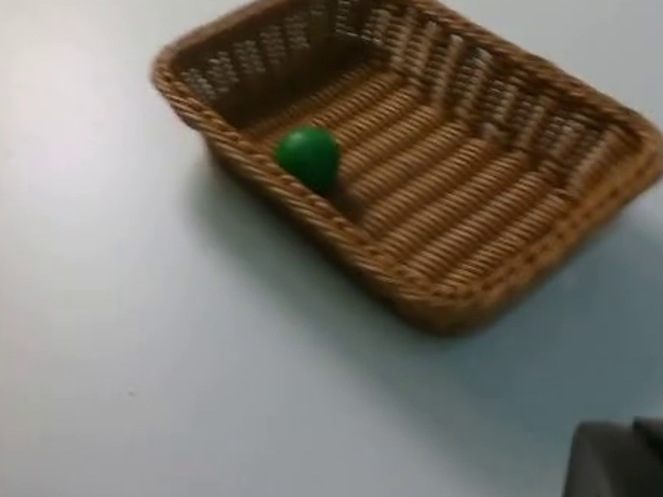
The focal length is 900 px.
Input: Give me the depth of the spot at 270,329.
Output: 52.3 centimeters
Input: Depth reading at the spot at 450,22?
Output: 61.6 centimeters
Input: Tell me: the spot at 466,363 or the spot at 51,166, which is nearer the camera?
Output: the spot at 466,363
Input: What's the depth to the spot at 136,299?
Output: 53.5 centimeters
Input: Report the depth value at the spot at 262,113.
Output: 64.2 centimeters
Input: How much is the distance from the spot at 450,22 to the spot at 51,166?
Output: 28.8 centimeters
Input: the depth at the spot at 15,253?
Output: 55.6 centimeters
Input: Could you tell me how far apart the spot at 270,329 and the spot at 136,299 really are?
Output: 8.3 centimeters
